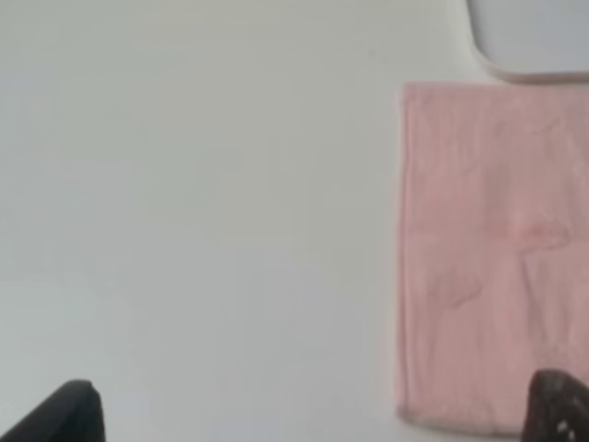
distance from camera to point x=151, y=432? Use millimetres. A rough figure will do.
368 mm
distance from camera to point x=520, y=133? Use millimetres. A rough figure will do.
473 mm
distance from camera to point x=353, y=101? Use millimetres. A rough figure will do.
492 mm
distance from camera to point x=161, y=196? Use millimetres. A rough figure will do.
449 mm
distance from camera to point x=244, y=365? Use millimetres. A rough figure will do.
388 mm
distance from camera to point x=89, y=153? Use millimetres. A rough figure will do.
469 mm
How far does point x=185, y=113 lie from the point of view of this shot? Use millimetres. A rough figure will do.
487 mm
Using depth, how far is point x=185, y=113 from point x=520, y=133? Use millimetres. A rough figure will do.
226 mm
